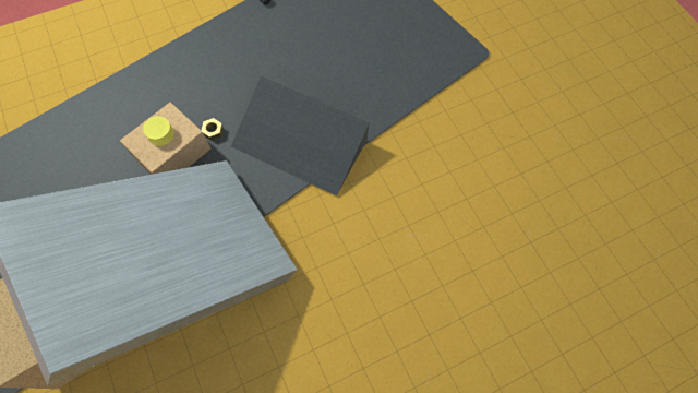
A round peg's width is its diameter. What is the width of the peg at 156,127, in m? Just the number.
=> 0.025
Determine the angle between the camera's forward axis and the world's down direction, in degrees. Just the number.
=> 23
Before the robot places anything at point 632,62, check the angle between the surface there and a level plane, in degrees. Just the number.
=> 0
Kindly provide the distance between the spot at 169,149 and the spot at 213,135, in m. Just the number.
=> 0.052
